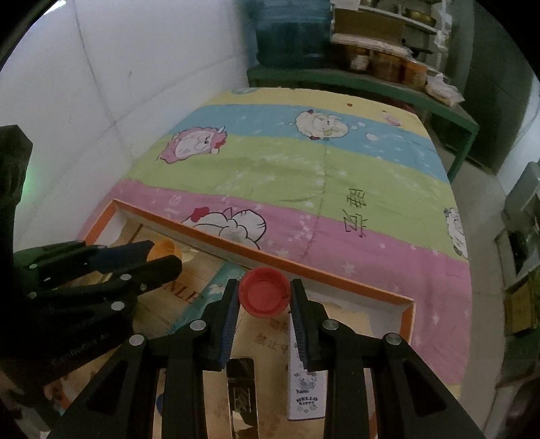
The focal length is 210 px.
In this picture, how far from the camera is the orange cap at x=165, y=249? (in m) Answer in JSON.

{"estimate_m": 0.154}

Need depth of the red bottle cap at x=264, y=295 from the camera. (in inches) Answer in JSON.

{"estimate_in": 4.5}

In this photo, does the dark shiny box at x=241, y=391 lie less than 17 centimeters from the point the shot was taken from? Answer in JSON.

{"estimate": true}

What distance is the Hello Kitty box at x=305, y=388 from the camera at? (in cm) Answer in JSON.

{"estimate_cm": 10.2}

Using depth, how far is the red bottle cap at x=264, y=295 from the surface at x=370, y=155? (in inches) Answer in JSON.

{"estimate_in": 9.2}

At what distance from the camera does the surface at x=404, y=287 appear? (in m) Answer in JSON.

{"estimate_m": 0.144}

